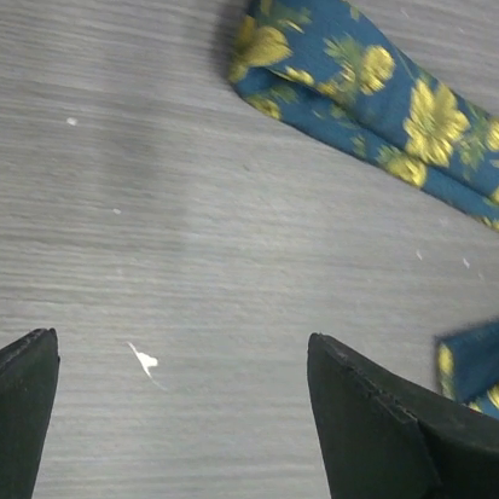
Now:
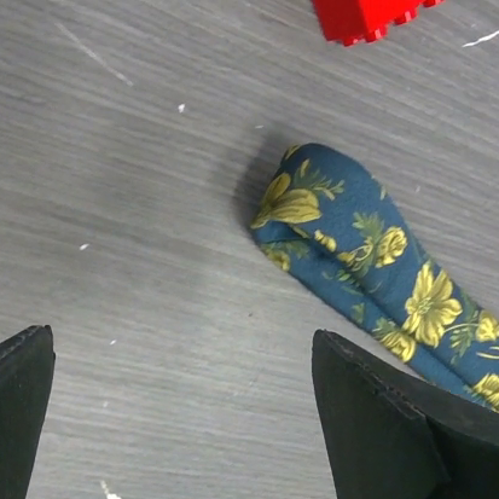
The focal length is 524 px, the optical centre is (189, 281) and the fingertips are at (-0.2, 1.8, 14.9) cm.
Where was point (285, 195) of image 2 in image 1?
[252, 37]
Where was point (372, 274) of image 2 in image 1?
[362, 103]
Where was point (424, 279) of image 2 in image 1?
[421, 97]
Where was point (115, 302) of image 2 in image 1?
[111, 172]
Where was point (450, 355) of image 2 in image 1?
[462, 171]
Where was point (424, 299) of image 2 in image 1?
[425, 118]
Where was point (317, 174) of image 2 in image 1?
[278, 8]
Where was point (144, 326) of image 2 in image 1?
[144, 192]
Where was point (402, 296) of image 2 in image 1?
[399, 118]
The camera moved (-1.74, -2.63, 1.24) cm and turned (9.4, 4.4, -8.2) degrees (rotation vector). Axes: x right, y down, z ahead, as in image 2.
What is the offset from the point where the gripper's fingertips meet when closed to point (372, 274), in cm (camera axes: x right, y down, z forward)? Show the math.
Match in image 1: (362, 103)
Lens distortion: small
Without the rotation = (362, 103) rotated by (-9.4, -4.4, 8.2) degrees = (329, 219)
Disparity in y = 219 - 274 = -55 px
Pixels from centre = 219 - 281 = -62 px
Depth = (focal length · move down - pixels from centre · move ahead) / disparity = (524 · (-2.63) - (-62) · 1.24) / (-55) = (-1378.12 - (-76.88)) / (-55) = -1301.24 / (-55) = 23.7 cm
Right of the camera = (x - centre x) · depth / focal length = (372 - 189) · 23.7 / 524 = 8.3 cm
Down from the camera = (y - centre y) · depth / focal length = (274 - 281) · 23.7 / 524 = -0.3 cm
Offset = (right, down, depth) - fingertips = (8.3, -0.3, 23.7) - (-0.2, 1.8, 14.9) = (8.5, -2.1, 8.8) cm
Would closing now pinch that exact spot? no
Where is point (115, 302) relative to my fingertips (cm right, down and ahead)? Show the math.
Match in image 1: (111, 172)
Lens distortion: small
Without the rotation = (111, 172) rotated by (-9.4, -4.4, 8.2) degrees = (82, 246)
Disparity in y = 246 - 302 = -56 px
Pixels from centre = 246 - 281 = -35 px
Depth = (focal length · move down - pixels from centre · move ahead) / disparity = (524 · (-2.63) - (-35) · 1.24) / (-56) = (-1378.12 - (-43.4)) / (-56) = -1334.72 / (-56) = 23.8 cm
Right of the camera = (x - centre x) · depth / focal length = (115 - 189) · 23.8 / 524 = -3.4 cm
Down from the camera = (y - centre y) · depth / focal length = (302 - 281) · 23.8 / 524 = 1.0 cm
Offset = (right, down, depth) - fingertips = (-3.4, 1.0, 23.8) - (-0.2, 1.8, 14.9) = (-3.2, -0.8, 8.9) cm
Would closing now pinch that exact spot? no
